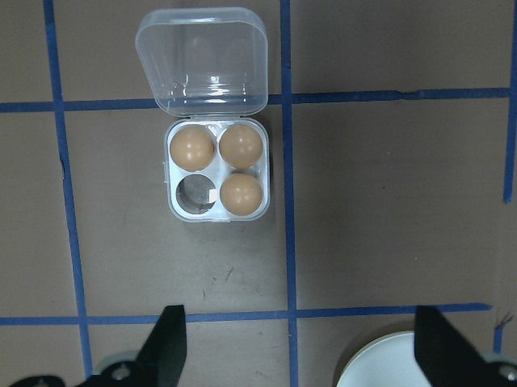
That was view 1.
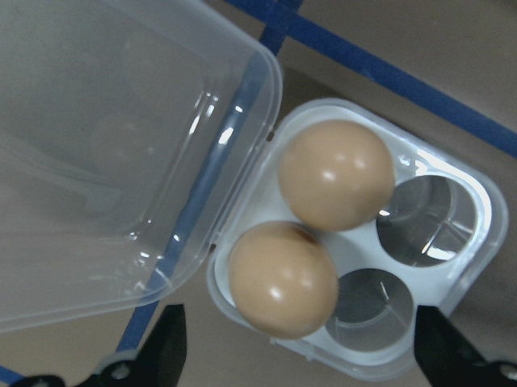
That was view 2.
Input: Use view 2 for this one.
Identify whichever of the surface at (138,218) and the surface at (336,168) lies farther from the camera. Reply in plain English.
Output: Farther: the surface at (138,218)
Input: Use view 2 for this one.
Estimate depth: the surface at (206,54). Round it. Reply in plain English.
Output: Roughly 17 centimetres from the viewpoint.
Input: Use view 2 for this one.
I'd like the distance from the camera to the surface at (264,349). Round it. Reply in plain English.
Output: The camera is 21 centimetres from the surface at (264,349).
